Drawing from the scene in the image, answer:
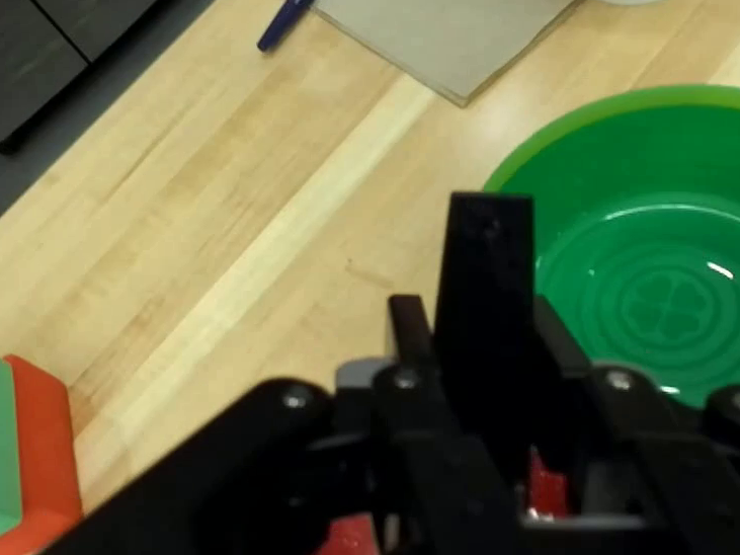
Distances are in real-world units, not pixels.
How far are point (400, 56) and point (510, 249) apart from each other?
0.857 feet

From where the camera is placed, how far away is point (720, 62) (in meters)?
0.317

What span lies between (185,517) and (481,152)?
276 mm

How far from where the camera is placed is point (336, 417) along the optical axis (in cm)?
12.3

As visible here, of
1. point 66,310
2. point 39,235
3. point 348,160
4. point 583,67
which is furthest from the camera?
point 39,235

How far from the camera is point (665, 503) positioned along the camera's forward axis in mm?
91

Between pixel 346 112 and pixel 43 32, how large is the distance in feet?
7.741

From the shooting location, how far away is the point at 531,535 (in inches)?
3.66

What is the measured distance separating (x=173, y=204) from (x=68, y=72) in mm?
2385

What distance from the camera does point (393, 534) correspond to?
0.106 m

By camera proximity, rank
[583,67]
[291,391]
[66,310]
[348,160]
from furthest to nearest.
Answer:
[66,310] → [348,160] → [583,67] → [291,391]

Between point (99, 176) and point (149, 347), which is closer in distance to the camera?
point (149, 347)

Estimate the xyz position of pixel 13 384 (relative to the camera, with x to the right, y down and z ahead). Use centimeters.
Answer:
(-16.0, 4.8, 32.7)

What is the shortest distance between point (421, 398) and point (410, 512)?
3.1cm

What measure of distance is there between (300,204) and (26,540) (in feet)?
0.631

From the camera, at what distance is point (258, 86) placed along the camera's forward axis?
43.1 centimetres

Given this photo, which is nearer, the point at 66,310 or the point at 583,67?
the point at 583,67

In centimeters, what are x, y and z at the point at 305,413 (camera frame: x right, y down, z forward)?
(-1.0, 2.1, 11.4)

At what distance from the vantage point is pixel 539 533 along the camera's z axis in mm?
94

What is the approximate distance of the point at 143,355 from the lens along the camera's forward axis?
1.184 ft

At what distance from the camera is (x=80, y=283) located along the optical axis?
407 millimetres

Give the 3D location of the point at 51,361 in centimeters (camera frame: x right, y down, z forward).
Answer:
(-16.8, 4.4, 38.5)

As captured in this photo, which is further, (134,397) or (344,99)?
(344,99)
